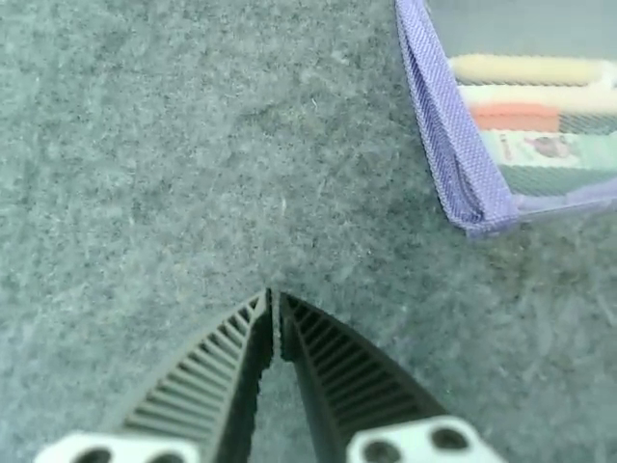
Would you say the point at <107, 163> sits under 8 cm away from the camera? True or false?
false
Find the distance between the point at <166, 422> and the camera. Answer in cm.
8.0
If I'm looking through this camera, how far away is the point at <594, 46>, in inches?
7.8
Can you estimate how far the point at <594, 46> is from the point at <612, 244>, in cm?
9.4
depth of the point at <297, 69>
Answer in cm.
17.9
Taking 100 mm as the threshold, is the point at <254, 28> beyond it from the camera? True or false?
true
